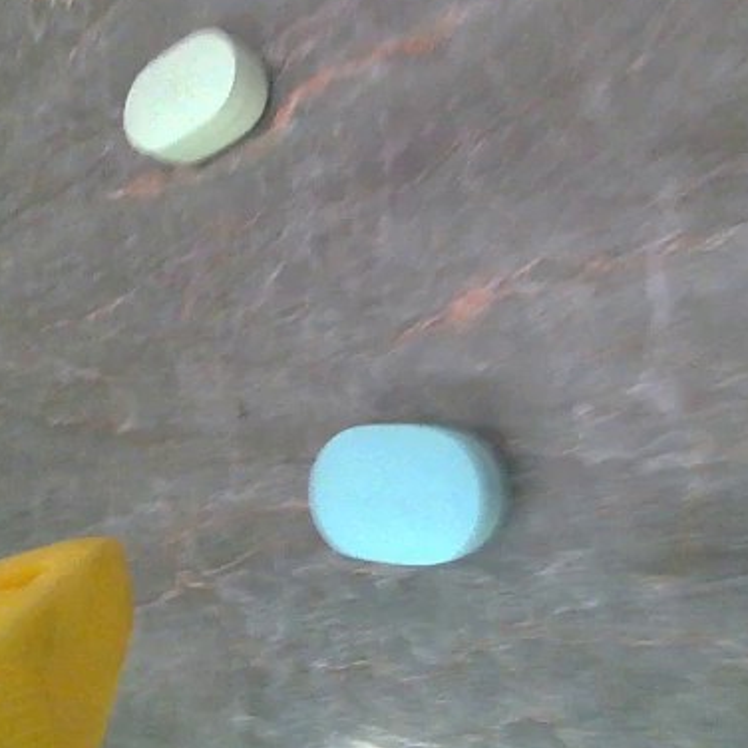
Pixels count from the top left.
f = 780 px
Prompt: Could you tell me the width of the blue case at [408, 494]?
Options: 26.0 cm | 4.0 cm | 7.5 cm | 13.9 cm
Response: 4.0 cm

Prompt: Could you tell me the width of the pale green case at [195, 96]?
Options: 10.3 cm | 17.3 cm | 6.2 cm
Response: 6.2 cm

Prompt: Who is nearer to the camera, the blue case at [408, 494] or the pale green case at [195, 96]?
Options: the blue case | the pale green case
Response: the blue case

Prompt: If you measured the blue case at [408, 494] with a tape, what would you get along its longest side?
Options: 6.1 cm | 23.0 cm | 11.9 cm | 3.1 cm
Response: 6.1 cm

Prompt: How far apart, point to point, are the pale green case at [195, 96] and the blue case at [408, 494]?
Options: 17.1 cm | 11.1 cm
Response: 17.1 cm

